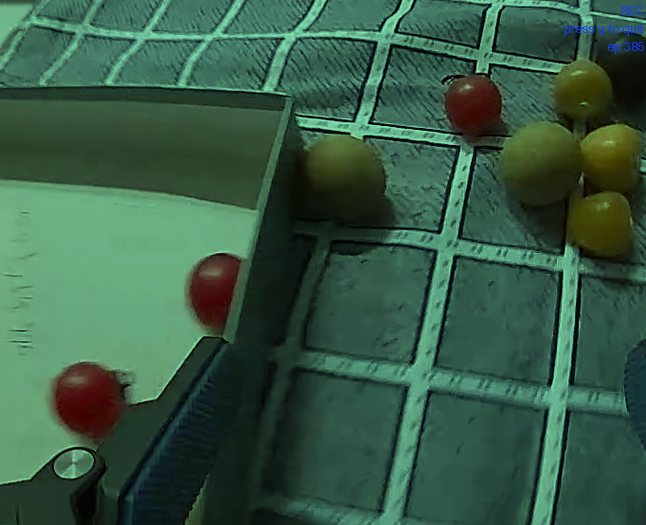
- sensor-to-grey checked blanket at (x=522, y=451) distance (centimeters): 14.5
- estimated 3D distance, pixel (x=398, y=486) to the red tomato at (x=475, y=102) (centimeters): 12.4
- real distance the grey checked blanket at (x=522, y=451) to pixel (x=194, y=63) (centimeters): 19.0
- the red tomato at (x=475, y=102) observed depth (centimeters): 18.6
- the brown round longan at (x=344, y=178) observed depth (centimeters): 17.3
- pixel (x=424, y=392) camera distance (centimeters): 15.7
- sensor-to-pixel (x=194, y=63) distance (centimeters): 23.0
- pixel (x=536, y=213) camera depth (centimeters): 17.7
